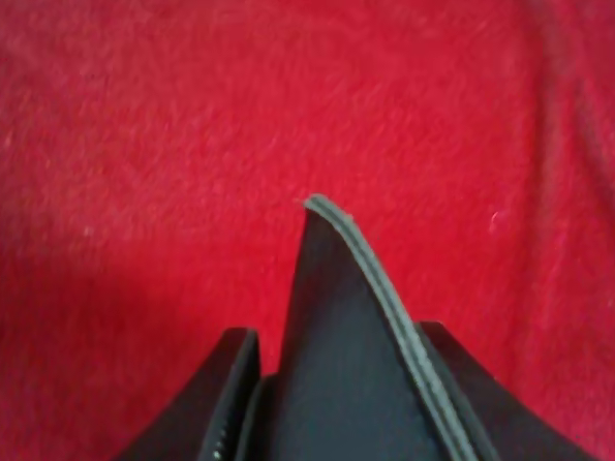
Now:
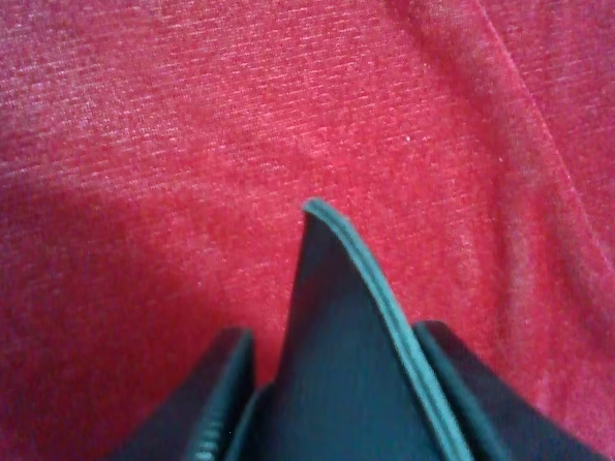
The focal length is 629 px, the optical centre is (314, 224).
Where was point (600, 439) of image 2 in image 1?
[596, 281]
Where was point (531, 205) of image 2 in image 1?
[559, 86]
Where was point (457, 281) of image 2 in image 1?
[502, 129]
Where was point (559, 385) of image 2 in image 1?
[568, 228]
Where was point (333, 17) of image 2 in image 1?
out of view
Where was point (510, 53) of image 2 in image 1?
out of view
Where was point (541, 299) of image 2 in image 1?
[560, 158]
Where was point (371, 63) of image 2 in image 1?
out of view
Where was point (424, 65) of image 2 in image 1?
out of view
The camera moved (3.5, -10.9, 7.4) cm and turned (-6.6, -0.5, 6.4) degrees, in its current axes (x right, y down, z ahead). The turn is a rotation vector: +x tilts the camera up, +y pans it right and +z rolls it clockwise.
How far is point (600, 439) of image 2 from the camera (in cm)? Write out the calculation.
In image 1: (596, 281)
Lens distortion: small
Corrected for the turn = (596, 281) rotated by (6.6, 0.5, -6.4) degrees = (603, 176)
Disparity in y = 176 - 439 = -263 px
Pixels from centre = 176 - 224 = -48 px
Depth = (focal length × move down - pixels from centre × move ahead) / disparity = (629 × (-10.9) - (-48) × 7.4) / (-263) = (-6856.1 - (-355.2)) / (-263) = -6500.9 / (-263) = 24.7 cm
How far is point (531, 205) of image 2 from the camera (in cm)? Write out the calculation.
In image 1: (559, 86)
Lens distortion: small
Corrected for the turn = (559, 86) rotated by (6.6, 0.5, -6.4) degrees = (552, -21)
Disparity in y = -21 - 205 = -226 px
Pixels from centre = -21 - 224 = -245 px
Depth = (focal length × move down - pixels from centre × move ahead) / disparity = (629 × (-10.9) - (-245) × 7.4) / (-226) = (-6856.1 - (-1813)) / (-226) = -5043.1 / (-226) = 22.3 cm
